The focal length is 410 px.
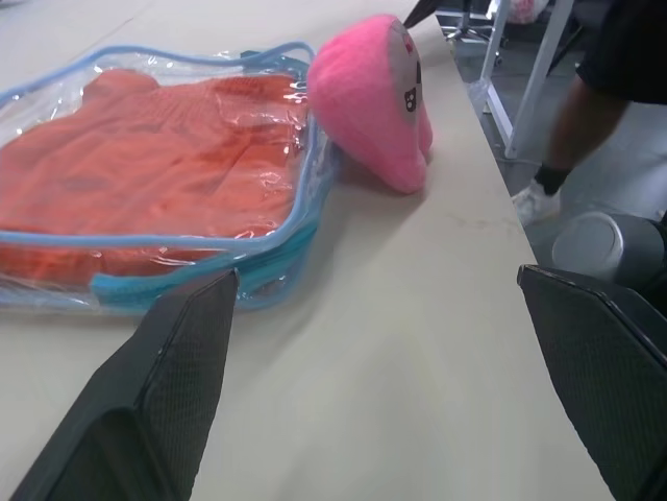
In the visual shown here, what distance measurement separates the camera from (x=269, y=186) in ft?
0.68

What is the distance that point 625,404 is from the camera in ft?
0.21

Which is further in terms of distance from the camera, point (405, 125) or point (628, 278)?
point (628, 278)

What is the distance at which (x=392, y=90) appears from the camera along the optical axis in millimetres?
196

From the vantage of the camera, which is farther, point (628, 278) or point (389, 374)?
point (628, 278)

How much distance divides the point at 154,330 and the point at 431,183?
0.20 meters

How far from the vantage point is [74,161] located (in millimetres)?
220

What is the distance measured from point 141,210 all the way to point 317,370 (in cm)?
11.3

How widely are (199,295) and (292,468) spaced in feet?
0.25

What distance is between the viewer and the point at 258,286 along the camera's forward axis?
0.578 feet

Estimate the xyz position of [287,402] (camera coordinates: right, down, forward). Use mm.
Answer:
(-16, 52, 142)

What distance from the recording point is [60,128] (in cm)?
24.8

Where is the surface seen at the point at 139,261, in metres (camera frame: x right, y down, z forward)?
(-0.079, 0.004, 0.167)

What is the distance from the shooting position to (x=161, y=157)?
0.737 ft

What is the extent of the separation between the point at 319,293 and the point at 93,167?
0.14 m

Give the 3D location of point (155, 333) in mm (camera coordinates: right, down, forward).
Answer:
(-28, 13, 65)

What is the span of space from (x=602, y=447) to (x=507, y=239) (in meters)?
0.15

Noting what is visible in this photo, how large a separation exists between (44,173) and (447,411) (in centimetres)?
22.6

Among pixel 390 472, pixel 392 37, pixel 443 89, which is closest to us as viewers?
pixel 390 472

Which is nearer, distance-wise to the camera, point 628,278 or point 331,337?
point 331,337

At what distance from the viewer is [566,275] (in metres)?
0.09

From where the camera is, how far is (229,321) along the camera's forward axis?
9.5 cm

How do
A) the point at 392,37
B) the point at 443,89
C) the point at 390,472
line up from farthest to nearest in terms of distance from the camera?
1. the point at 443,89
2. the point at 392,37
3. the point at 390,472
